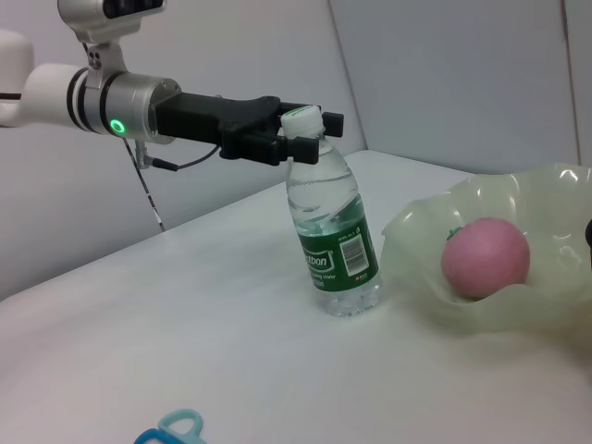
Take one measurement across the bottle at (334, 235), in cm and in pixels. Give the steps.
Actual span ~ 17.9 cm
Opposite edges: (299, 108), (356, 313)
Span in pixels = sqrt((356 - 299)**2 + (313 - 108)**2) = 213 px
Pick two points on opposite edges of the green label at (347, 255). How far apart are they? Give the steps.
Actual span ~ 5.6 cm
Opposite edges: (308, 267), (373, 248)
Span in pixels = sqrt((373 - 308)**2 + (267 - 248)**2) = 68 px
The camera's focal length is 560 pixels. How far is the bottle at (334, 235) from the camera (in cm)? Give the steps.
Depth = focal length * actual span / span in pixels = 560 * 17.9 / 213 = 47.1 cm
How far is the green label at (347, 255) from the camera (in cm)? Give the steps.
Depth = focal length * actual span / span in pixels = 560 * 5.6 / 68 = 46.1 cm
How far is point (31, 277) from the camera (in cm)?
78.3
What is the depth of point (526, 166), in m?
0.62
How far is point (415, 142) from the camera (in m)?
0.79
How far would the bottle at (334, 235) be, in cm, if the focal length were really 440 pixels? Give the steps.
Depth = focal length * actual span / span in pixels = 440 * 17.9 / 213 = 37.0 cm
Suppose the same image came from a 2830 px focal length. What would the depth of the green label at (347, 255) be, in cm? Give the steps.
Depth = focal length * actual span / span in pixels = 2830 * 5.6 / 68 = 233.1 cm
